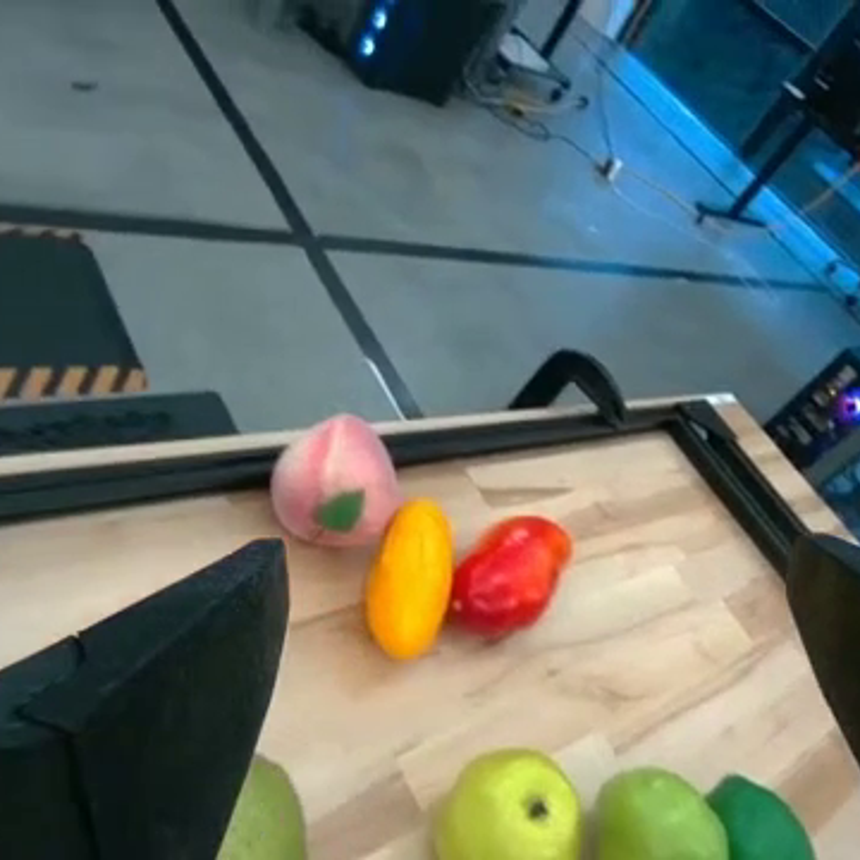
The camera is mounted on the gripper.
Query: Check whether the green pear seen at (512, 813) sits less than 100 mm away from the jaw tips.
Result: No
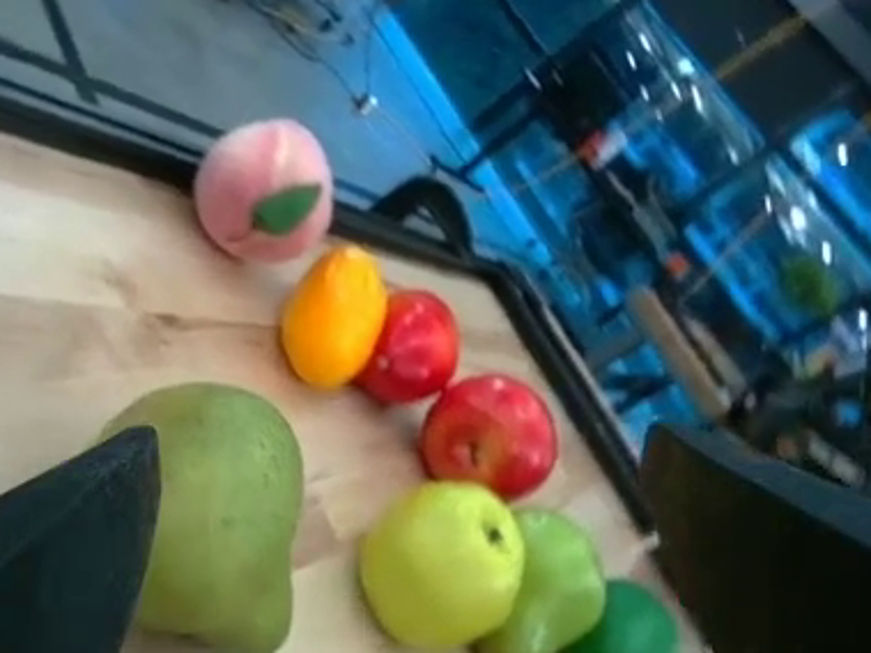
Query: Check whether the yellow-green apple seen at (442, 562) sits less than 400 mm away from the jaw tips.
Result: Yes
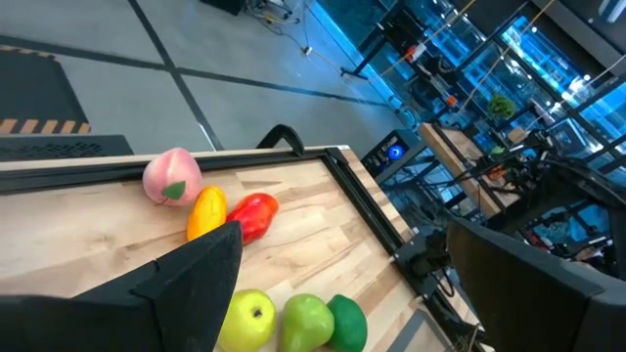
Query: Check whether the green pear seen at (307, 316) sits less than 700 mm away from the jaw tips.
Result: Yes
